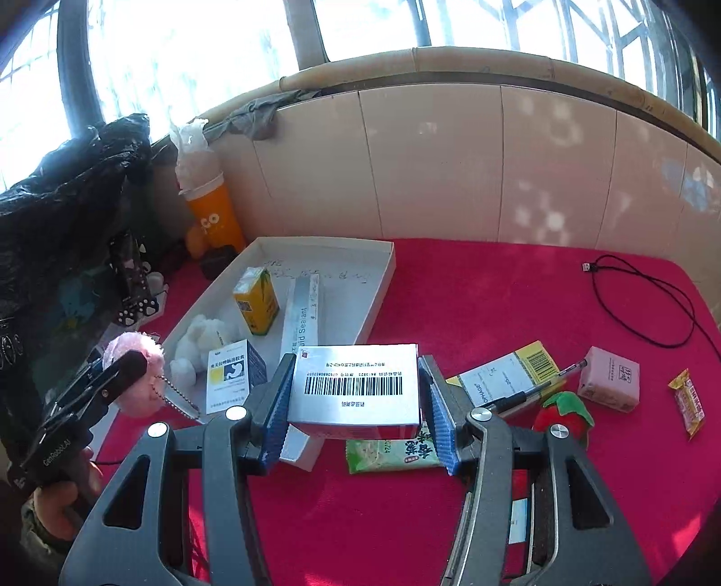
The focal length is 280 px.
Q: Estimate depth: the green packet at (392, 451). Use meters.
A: About 0.207 m
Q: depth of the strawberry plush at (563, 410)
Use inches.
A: About 6.3 in
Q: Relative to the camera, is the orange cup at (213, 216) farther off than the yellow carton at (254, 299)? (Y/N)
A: Y
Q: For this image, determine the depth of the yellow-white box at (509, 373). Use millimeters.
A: About 223 mm
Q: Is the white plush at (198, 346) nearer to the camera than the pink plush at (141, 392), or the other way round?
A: The pink plush
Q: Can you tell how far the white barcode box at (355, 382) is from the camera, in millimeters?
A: About 99 mm
